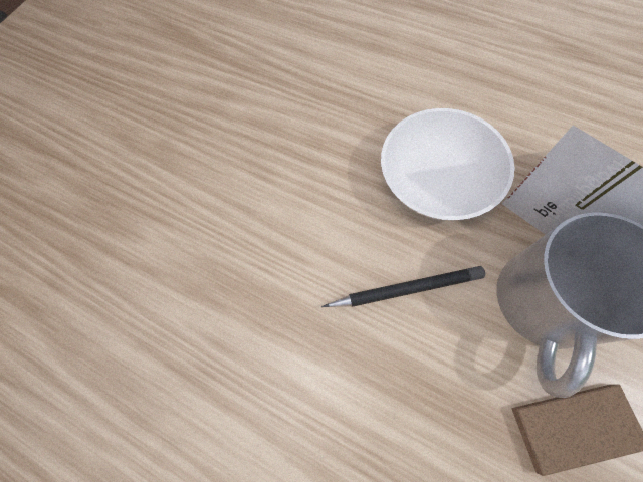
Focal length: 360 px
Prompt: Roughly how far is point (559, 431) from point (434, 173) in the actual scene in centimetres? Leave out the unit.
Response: 19.6

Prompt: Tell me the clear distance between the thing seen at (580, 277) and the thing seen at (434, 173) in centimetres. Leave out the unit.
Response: 3.5

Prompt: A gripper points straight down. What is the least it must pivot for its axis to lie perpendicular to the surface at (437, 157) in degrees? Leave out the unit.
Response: 0

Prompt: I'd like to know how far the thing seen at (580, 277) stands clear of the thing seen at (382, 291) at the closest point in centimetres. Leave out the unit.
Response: 1.1

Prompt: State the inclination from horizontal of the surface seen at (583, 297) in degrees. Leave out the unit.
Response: 0

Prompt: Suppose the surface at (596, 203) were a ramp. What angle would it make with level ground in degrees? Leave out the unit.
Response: 90

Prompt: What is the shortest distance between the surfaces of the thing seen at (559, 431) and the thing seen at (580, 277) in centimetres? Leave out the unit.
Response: 1.5

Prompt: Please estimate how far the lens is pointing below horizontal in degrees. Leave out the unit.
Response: 69

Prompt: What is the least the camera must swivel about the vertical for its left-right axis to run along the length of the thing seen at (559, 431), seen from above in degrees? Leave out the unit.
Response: 13

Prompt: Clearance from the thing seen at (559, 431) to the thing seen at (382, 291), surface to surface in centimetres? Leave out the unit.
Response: 8.5

